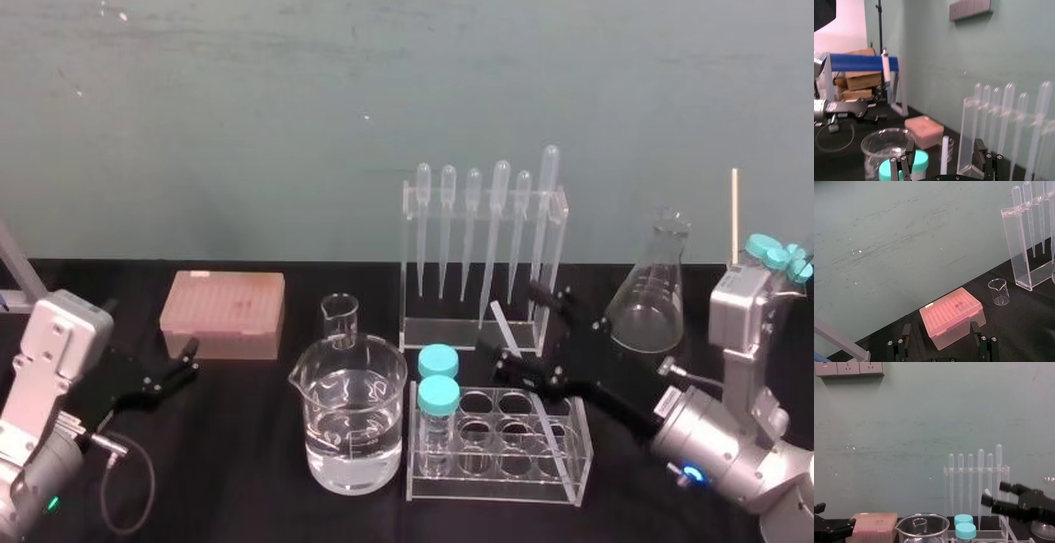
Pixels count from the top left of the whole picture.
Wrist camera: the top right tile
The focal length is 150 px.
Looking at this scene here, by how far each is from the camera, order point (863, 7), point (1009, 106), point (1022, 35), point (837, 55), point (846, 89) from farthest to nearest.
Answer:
point (863, 7) > point (846, 89) > point (1022, 35) > point (837, 55) > point (1009, 106)

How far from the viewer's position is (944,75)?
0.983m

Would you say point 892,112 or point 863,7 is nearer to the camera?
point 892,112

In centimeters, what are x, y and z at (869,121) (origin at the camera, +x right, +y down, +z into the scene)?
(-17.5, 7.7, 39.1)

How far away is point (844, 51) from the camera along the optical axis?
2306 mm

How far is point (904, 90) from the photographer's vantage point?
2.307ft

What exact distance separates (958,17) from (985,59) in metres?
0.273

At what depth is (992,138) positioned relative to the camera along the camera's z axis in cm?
28.2

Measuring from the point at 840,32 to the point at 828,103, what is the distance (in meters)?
2.363

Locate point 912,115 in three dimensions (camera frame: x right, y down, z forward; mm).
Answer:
(-112, 105, 698)

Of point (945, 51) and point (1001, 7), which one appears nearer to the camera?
point (1001, 7)

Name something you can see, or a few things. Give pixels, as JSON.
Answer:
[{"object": "stirring rod", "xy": [944, 160]}]

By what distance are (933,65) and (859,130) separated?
68.1 cm

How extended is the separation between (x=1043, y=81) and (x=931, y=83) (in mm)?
711

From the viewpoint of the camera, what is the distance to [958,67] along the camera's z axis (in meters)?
0.882

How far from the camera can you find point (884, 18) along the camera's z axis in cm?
169.7

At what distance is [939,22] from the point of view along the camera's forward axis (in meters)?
0.961

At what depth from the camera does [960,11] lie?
0.775 meters
